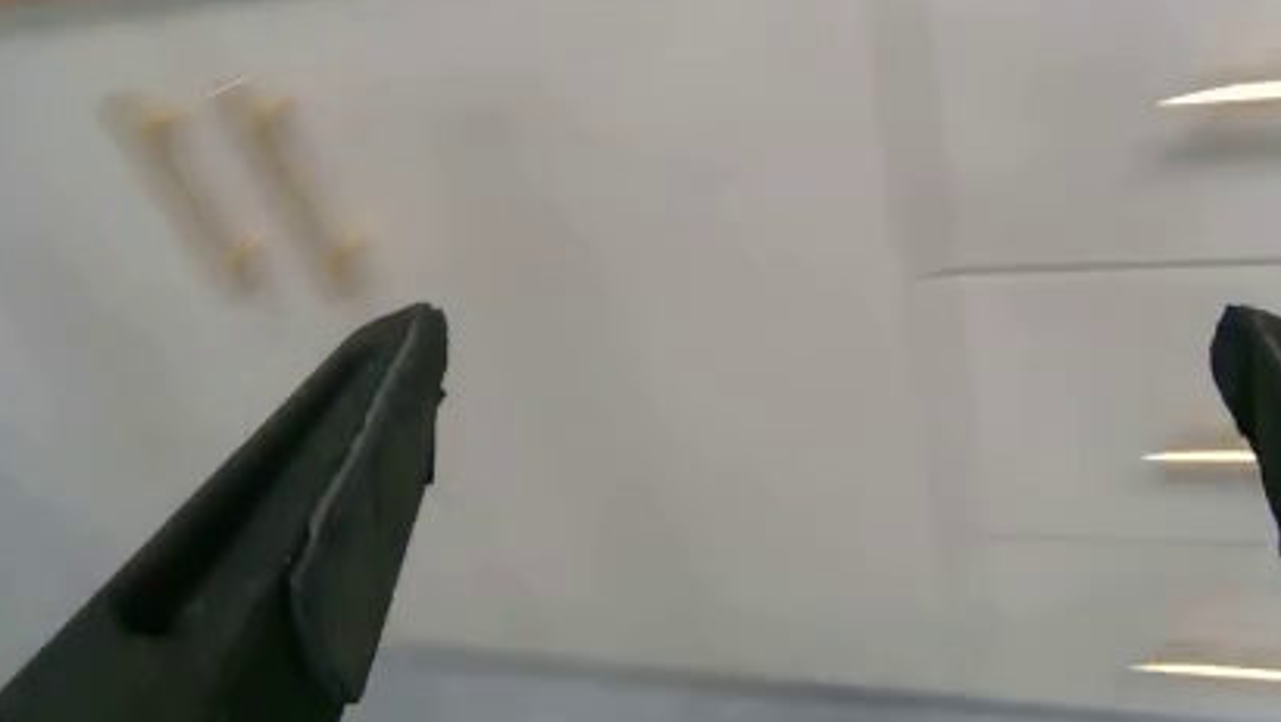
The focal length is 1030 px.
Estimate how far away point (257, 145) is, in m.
0.619
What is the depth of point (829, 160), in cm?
53.9
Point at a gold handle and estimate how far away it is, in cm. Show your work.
Pixel: (145, 123)
Edges: (129, 95), (254, 267)
Apparent size = sqrt((254 - 129)^2 + (267 - 95)^2) = 213 px
Physical size ≈ 12.8 cm
Distance from the camera = focal length * physical size / apparent size = 1030 * 12.8 / 213 = 61.9 cm
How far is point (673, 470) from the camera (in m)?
0.738
